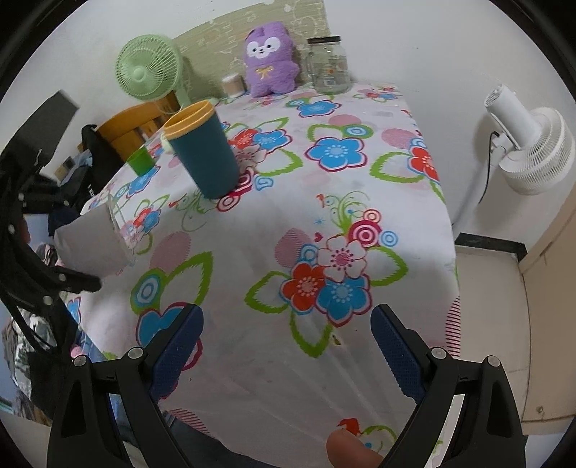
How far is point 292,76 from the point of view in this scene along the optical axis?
435 millimetres

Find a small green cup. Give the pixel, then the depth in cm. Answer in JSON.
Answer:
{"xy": [142, 160], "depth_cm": 36.0}

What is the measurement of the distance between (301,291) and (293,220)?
0.237ft

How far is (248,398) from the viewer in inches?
4.99

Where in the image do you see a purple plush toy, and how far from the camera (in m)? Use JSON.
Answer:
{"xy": [270, 61], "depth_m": 0.398}

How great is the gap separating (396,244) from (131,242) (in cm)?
32.2

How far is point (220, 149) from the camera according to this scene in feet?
0.706

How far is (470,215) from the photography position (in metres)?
0.526

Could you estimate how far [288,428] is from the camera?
110 millimetres

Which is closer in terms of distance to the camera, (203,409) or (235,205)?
(203,409)

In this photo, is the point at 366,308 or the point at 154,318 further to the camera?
the point at 154,318

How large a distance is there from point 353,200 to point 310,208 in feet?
0.144

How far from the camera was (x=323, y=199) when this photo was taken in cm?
21.7

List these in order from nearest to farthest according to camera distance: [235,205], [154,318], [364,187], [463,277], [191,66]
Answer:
[154,318]
[364,187]
[235,205]
[191,66]
[463,277]

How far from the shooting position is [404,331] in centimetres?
8.2

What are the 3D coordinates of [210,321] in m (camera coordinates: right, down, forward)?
(-0.062, 0.063, 0.168)

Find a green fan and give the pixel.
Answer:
(149, 66)

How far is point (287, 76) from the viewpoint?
43.1 centimetres

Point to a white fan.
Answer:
(529, 144)

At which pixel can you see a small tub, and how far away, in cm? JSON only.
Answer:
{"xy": [232, 84], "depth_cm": 51.6}

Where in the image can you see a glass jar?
[329,65]

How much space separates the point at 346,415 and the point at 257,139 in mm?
362

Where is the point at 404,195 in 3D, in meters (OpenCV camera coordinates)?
(0.119, -0.051, 0.199)
